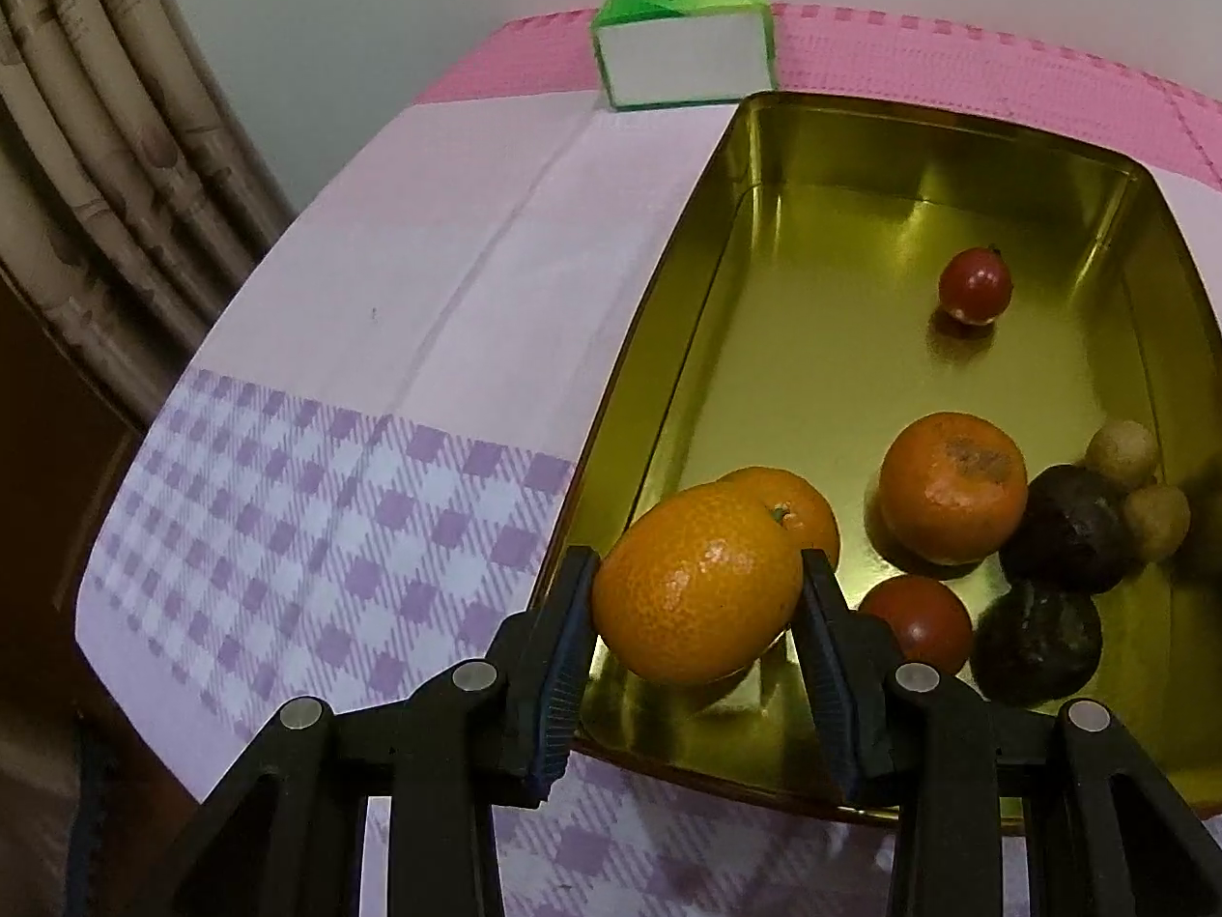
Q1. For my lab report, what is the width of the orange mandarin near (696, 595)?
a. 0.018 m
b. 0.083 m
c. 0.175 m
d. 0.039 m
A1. d

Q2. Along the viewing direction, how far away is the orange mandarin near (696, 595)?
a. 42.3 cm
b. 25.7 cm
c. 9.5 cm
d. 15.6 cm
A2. c

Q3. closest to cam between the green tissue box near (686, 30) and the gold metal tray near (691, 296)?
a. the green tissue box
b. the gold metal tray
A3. b

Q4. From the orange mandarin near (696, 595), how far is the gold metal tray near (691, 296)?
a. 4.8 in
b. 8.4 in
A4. a

